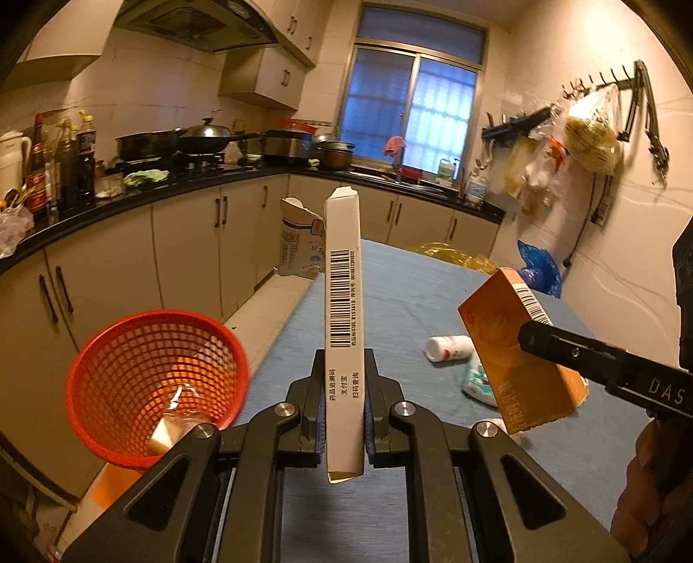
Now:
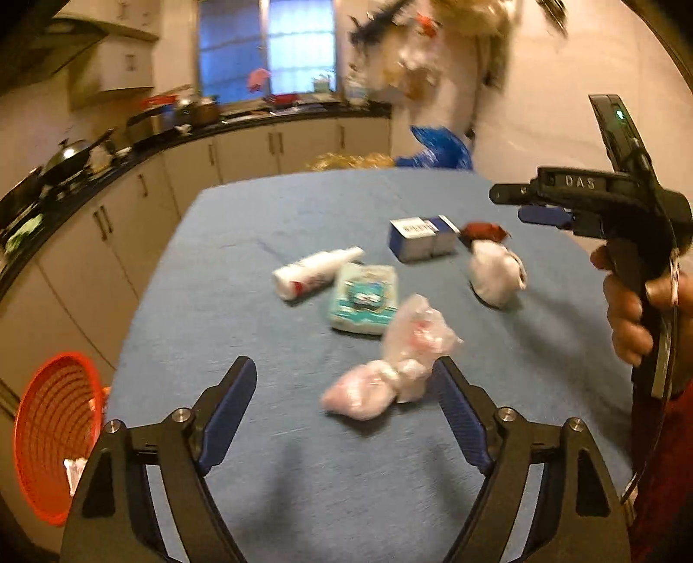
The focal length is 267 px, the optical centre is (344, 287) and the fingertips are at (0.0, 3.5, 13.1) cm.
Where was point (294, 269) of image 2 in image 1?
[447, 340]
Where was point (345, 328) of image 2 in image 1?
[474, 394]
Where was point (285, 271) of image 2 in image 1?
[441, 340]
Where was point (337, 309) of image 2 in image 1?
[473, 378]
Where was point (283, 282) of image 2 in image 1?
[439, 348]
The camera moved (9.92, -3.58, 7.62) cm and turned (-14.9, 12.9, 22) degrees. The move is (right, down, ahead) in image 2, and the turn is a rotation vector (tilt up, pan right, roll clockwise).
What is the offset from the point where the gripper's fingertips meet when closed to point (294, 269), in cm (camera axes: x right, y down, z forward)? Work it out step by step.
Match in image 1: (447, 340)
Lens distortion: too large to triangulate
Depth ≈ 24.0 cm
Right of the camera = (x - centre x) · depth / focal length = (294 - 344) · 24.0 / 267 = -4.5 cm
Down from the camera = (y - centre y) · depth / focal length = (269 - 287) · 24.0 / 267 = -1.6 cm
From the fingertips = (right, down, depth) - fingertips = (-4.5, -1.6, 24.0) - (0.0, 3.5, 13.1) = (-4.5, -5.1, 10.9) cm
Between the fingers? no
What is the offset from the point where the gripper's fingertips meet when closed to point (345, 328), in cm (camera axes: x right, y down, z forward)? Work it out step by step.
Match in image 1: (474, 394)
Lens distortion: too large to triangulate
Depth ≈ 21.5 cm
Right of the camera = (x - centre x) · depth / focal length = (345 - 344) · 21.5 / 267 = 0.1 cm
Down from the camera = (y - centre y) · depth / focal length = (328 - 287) · 21.5 / 267 = 3.3 cm
From the fingertips = (right, down, depth) - fingertips = (0.1, 3.3, 21.5) - (0.0, 3.5, 13.1) = (0.1, -0.2, 8.4) cm
Between the fingers? no
